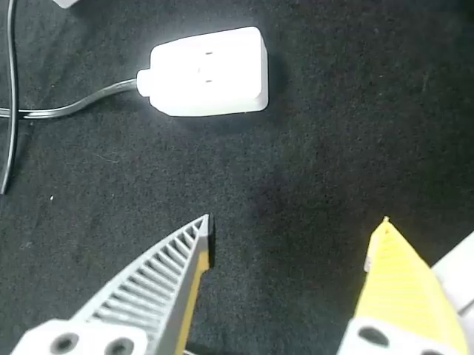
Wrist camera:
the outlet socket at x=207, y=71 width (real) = 1.1 inches.
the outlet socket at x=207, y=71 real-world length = 2.0 inches.
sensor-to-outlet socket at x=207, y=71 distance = 4.7 inches.
